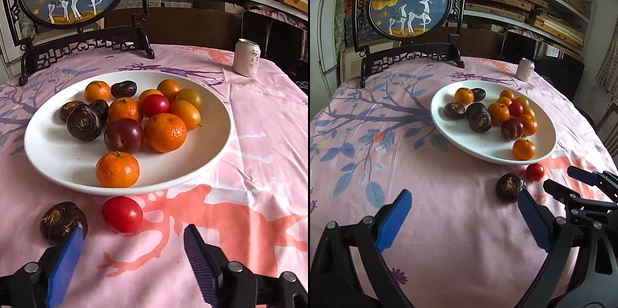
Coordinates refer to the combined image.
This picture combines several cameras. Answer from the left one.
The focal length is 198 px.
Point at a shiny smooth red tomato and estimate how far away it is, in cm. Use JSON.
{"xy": [121, 213], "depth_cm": 15.1}
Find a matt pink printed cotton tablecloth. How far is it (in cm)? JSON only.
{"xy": [282, 167], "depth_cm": 18.9}
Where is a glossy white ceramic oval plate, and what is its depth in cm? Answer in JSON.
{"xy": [214, 147], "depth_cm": 18.5}
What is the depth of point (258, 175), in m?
0.19
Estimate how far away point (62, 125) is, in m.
0.26
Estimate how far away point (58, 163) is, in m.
0.21
